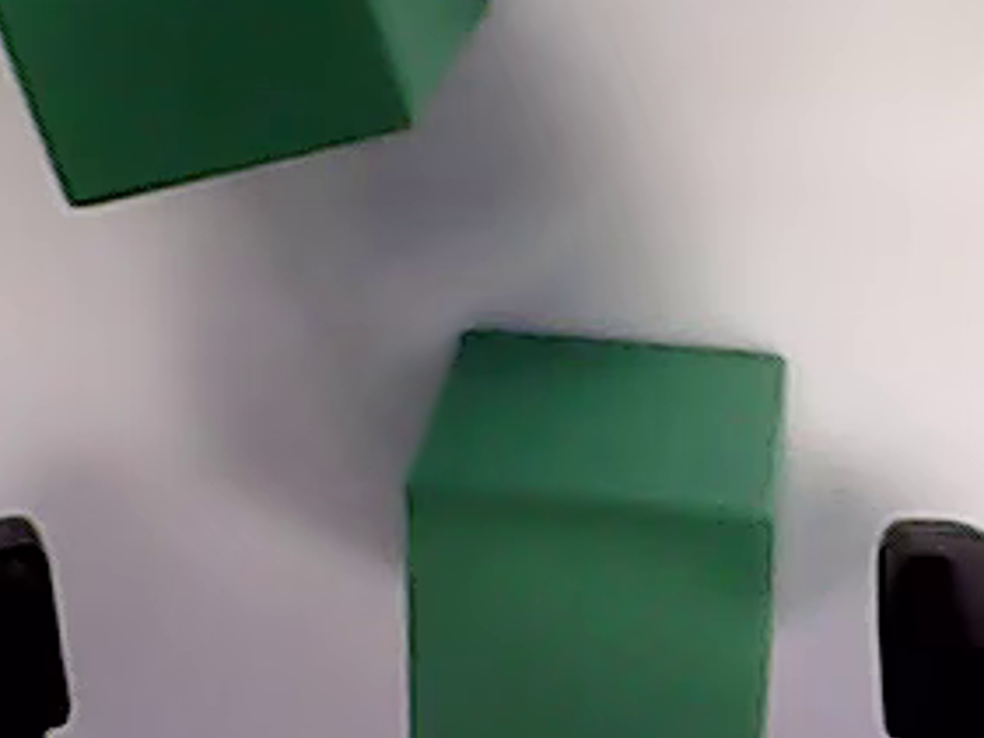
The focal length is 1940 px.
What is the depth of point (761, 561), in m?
0.10
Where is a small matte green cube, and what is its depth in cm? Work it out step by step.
Pixel: (590, 480)
Edge pixels: (409, 559), (773, 585)
Size in pixels = sqrt((773 - 409)**2 + (585 - 559)**2) = 365 px
Physical size ~ 2.0 cm
Distance from the camera = focal length * physical size / size in pixels = 1940 * 2.0 / 365 = 10.6 cm
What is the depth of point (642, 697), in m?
0.11
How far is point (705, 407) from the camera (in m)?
0.11
